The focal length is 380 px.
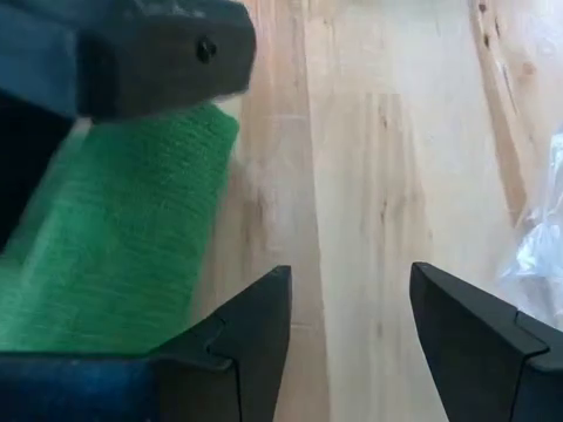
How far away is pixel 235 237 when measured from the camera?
5.56 inches

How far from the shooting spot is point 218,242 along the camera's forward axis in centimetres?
14.0

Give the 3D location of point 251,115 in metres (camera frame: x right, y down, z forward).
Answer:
(-0.012, -0.039, 0.159)

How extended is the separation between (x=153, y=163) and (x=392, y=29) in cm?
12.8

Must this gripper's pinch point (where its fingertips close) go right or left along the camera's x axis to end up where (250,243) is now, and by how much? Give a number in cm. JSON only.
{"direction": "left", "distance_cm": 3.0}

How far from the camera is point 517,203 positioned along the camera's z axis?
146 millimetres

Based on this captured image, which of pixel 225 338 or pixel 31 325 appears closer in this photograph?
pixel 225 338

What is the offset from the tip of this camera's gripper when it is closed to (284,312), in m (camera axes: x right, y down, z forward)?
(-0.018, 0.004, -0.017)

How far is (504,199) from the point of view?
0.482ft

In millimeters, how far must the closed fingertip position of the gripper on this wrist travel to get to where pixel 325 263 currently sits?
30

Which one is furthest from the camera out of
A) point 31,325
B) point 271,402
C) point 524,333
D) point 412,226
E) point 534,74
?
point 534,74

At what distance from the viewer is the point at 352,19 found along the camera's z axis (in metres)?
0.177

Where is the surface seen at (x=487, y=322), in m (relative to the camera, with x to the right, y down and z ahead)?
(0.037, 0.020, 0.065)

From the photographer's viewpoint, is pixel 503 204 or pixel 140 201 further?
pixel 503 204

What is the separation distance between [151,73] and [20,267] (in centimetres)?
8.7

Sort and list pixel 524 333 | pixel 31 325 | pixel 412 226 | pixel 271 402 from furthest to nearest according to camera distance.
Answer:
pixel 412 226, pixel 31 325, pixel 271 402, pixel 524 333

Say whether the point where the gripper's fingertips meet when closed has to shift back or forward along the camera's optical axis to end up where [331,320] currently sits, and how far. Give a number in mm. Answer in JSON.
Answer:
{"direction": "forward", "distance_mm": 23}

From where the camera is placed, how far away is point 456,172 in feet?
0.495

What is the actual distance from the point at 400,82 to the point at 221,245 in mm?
105

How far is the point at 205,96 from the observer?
9.1 centimetres

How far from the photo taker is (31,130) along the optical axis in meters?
0.126

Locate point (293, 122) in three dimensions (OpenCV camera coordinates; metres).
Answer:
(0.005, -0.037, 0.158)

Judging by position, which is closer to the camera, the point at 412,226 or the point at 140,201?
the point at 140,201

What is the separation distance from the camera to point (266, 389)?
3.01 inches

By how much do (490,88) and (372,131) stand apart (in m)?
0.062

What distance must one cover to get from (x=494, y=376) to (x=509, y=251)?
9.5 cm

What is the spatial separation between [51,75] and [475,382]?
9.1 cm
